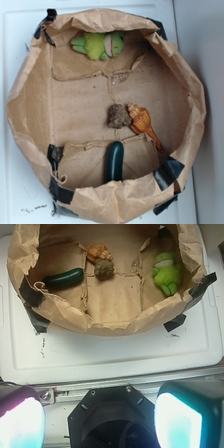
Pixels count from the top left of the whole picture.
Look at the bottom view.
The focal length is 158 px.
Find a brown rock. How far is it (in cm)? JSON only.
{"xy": [103, 269], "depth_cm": 26.4}
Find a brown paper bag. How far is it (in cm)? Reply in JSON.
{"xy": [67, 314], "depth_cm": 16.5}
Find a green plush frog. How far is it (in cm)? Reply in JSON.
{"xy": [166, 272], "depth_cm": 25.9}
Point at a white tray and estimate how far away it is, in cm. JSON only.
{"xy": [105, 353], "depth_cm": 28.3}
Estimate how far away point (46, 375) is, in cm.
28.4
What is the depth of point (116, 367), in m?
0.28
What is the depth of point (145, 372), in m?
0.28
